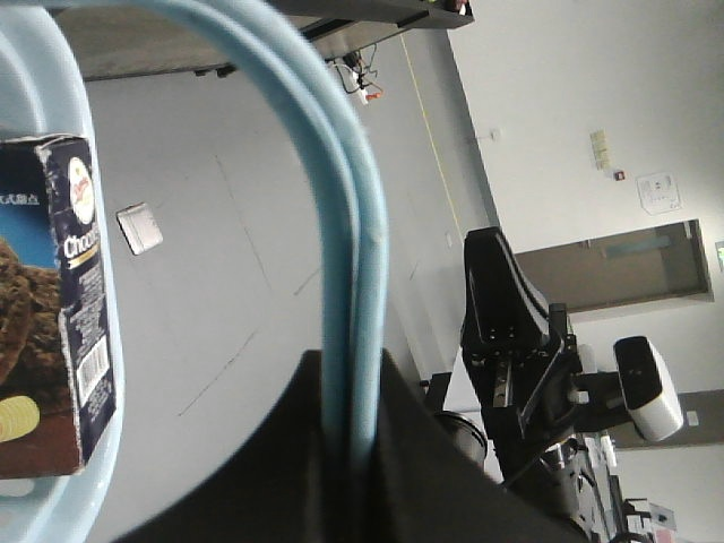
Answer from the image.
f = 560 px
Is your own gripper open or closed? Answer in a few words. Can't tell; jaws not clearly visible.
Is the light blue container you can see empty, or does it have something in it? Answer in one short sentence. It has something in it.
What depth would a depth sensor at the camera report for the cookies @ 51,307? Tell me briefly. 0.20 metres or so.
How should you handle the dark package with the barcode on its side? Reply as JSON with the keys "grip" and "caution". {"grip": "hold it gently by two opposite sides", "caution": "avoid squeezing hard, as the package and its contents could be crushed"}
